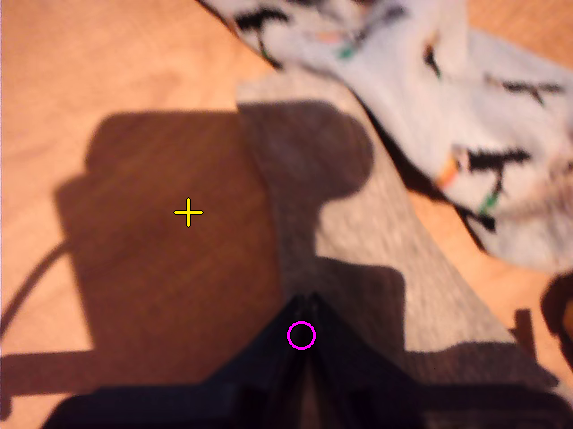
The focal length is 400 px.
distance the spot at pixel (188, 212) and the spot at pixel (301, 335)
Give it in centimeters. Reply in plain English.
The actual distance between the spot at pixel (188, 212) and the spot at pixel (301, 335) is close to 5.9 cm.
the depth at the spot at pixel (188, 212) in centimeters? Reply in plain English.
The spot at pixel (188, 212) is at a depth of 13.9 cm.
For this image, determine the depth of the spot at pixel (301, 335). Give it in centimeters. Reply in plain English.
The estimated depth of the spot at pixel (301, 335) from the camera is 11.2 cm.
